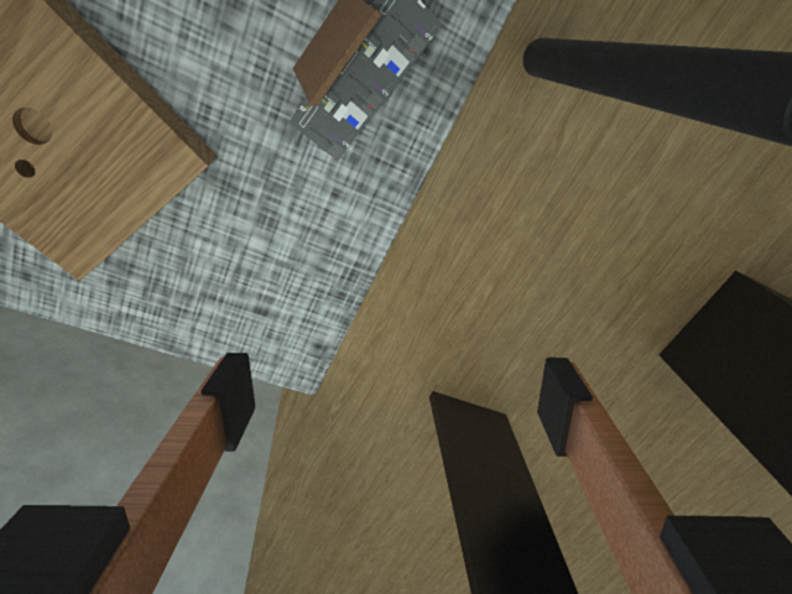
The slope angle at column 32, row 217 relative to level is 0°.
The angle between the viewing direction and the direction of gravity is 31°.
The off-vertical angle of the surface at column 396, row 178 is 90°.
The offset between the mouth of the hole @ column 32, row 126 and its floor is 1.2 centimetres.
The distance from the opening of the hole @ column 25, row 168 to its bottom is 2.1 centimetres.
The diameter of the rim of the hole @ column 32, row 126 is 3.1 centimetres.
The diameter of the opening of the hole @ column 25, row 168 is 1.7 centimetres.
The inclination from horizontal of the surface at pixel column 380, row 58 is 0°.
